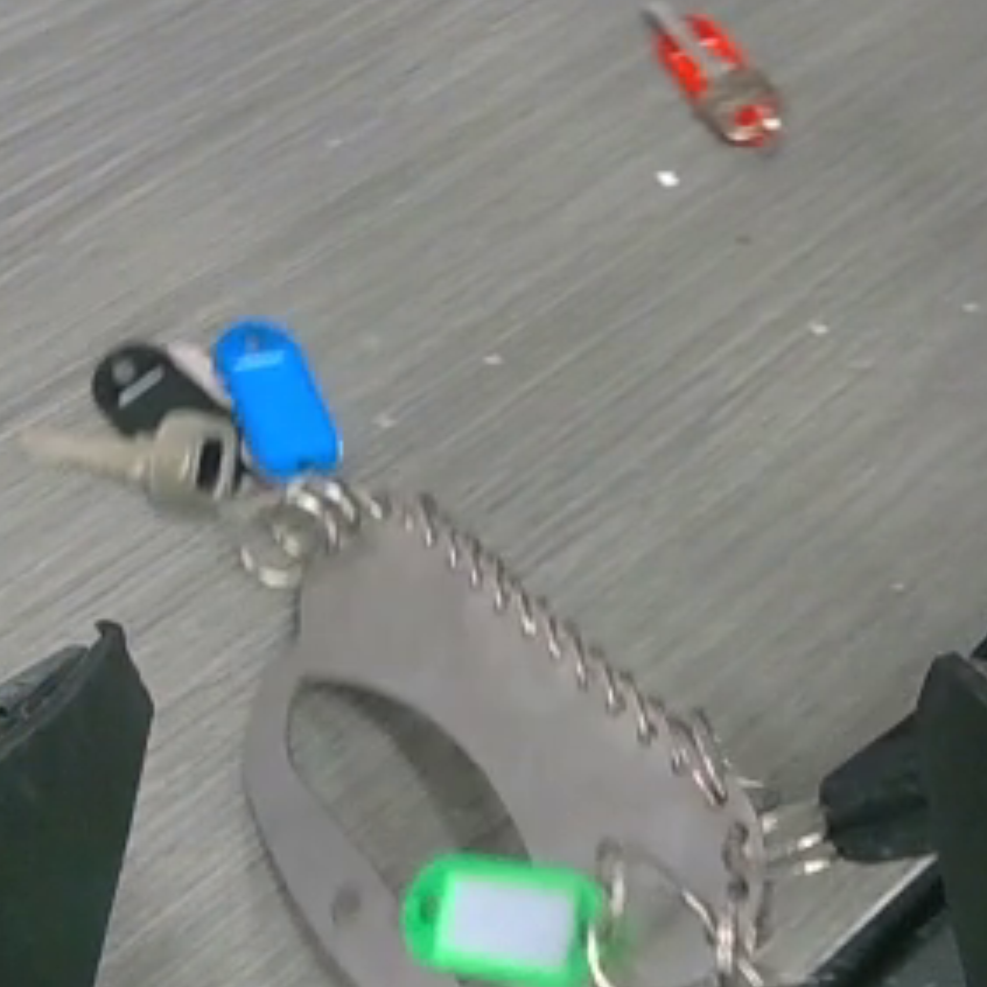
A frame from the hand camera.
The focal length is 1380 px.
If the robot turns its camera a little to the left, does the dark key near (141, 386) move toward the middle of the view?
yes
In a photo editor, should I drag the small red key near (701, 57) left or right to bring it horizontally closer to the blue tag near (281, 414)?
left
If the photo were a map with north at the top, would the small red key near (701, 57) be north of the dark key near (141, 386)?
yes
